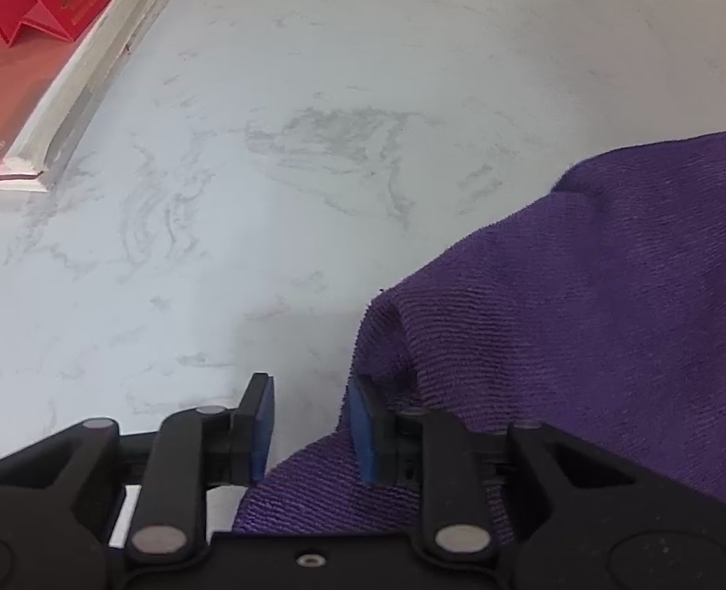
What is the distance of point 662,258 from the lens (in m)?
0.166

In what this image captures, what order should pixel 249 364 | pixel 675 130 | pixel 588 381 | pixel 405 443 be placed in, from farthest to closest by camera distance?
pixel 675 130, pixel 249 364, pixel 588 381, pixel 405 443

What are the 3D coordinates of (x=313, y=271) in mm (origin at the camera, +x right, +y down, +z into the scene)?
(-19, -9, 199)

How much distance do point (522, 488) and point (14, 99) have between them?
308 millimetres

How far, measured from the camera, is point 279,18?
0.274 m

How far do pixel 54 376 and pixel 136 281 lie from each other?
56 mm

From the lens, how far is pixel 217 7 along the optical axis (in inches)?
11.38

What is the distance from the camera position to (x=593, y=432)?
13.9 centimetres

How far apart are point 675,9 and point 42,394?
419 mm

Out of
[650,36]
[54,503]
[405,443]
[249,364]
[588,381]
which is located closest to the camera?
[54,503]

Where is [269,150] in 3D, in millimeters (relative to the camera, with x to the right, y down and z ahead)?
(-42, -66, 228)

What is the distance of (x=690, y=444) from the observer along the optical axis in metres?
0.144

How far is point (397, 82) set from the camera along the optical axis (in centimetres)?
23.8

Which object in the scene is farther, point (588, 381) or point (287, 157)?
point (287, 157)

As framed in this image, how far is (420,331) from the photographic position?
14.1cm

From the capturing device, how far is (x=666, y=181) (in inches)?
7.02

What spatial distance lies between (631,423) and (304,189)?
157 millimetres

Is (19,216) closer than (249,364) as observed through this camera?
No

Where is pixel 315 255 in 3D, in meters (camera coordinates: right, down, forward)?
(-0.019, -0.015, 0.201)

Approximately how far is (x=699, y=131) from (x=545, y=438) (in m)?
0.211

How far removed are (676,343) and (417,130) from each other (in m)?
0.142

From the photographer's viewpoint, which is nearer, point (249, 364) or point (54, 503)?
point (54, 503)

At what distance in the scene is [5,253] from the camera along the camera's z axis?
0.223 m
